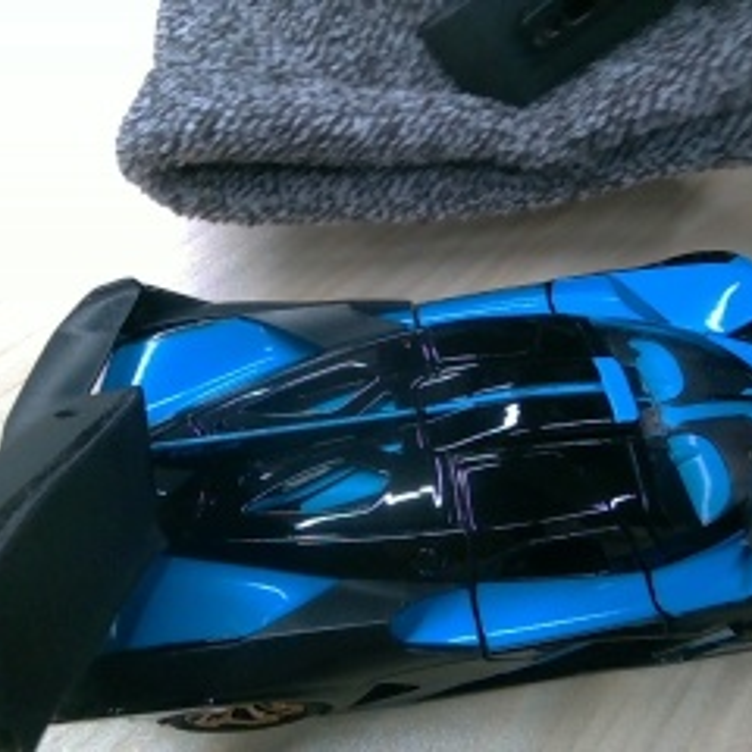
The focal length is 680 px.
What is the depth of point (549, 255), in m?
0.16
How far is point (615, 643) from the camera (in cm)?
9.8
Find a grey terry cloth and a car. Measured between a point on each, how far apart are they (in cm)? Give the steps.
Grey terry cloth: pixel (299, 120), depth ≈ 12.5 cm
Car: pixel (455, 468), depth ≈ 10.0 cm
Offset in the image plane ≈ 6.6 cm
Depth offset = 12.5 − 10.0 = 2.5 cm
Straight-line distance = √(offset in the image plane² + depth offset²) = √(6.6² + 2.5²) = 7.1 cm
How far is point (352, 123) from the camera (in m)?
0.13
